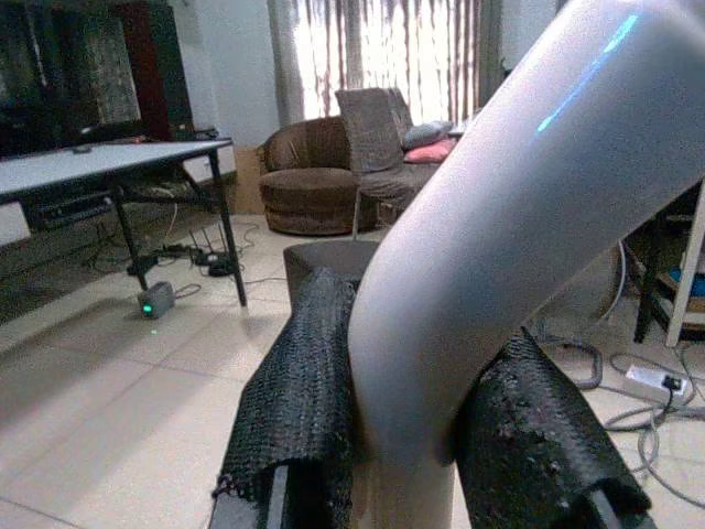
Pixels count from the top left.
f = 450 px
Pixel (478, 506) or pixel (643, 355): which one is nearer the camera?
pixel (478, 506)
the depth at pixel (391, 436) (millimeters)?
68
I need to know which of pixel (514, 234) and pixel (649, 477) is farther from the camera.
pixel (649, 477)
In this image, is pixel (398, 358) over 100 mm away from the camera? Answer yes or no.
no
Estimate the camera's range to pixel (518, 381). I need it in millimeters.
61
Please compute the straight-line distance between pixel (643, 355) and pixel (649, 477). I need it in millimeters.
437
